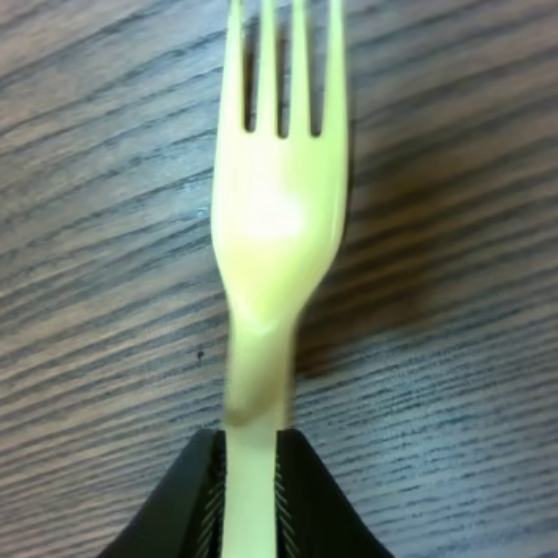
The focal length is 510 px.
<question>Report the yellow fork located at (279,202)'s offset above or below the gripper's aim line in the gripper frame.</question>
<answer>Up by 1.7 inches.</answer>
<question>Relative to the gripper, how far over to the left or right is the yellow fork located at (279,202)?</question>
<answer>Right by 0.3 inches.</answer>
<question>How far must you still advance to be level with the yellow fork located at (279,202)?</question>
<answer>~0.9 inches.</answer>
